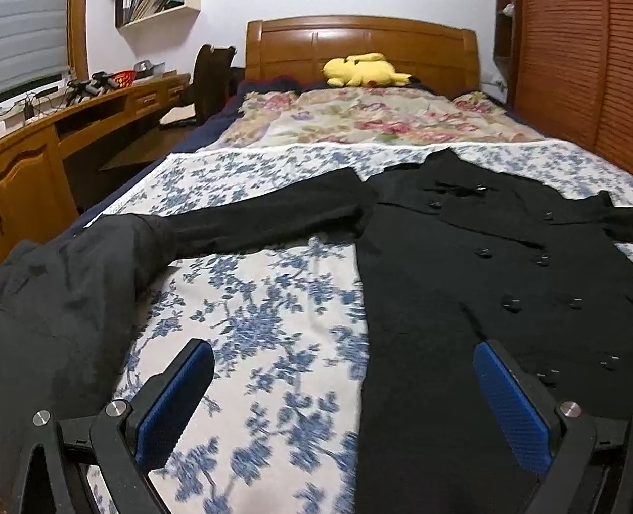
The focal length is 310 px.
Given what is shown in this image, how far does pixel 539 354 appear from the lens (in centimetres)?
21.3

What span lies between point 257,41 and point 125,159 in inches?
41.58

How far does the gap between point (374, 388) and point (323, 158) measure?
0.547m

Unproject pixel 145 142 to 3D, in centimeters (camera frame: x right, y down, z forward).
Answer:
(-82.0, -54.2, 126.7)

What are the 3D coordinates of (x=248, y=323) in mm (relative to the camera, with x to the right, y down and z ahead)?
(-66, 64, 293)

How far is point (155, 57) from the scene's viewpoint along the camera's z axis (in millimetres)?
1599

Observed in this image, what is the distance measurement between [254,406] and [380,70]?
1701mm

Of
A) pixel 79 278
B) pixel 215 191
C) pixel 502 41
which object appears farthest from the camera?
pixel 502 41

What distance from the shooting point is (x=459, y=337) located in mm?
240

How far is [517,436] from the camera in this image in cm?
6.8

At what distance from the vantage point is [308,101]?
135.6 centimetres

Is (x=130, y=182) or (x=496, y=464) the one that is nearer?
(x=496, y=464)

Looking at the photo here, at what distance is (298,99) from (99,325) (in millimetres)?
1423

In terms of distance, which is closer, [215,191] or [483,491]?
[483,491]

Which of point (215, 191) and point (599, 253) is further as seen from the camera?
point (215, 191)

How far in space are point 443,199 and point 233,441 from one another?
1.435 feet

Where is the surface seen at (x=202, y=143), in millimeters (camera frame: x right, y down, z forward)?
(-355, -349, 882)

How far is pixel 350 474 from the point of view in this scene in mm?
161

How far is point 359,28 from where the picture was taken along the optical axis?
1480 mm

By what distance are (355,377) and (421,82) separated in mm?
1864

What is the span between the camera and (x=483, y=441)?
0.151 m

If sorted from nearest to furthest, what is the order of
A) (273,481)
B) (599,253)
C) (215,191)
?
(273,481), (599,253), (215,191)

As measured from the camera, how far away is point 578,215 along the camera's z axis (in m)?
0.417
